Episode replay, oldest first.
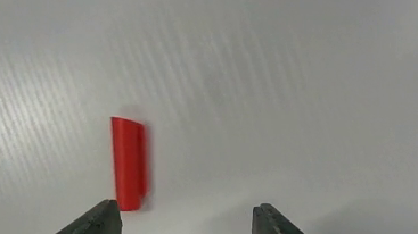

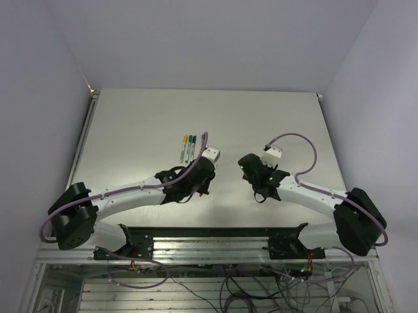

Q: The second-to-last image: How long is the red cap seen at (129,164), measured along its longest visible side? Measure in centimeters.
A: 4.0 cm
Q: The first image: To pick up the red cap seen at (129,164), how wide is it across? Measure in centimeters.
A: 1.5 cm
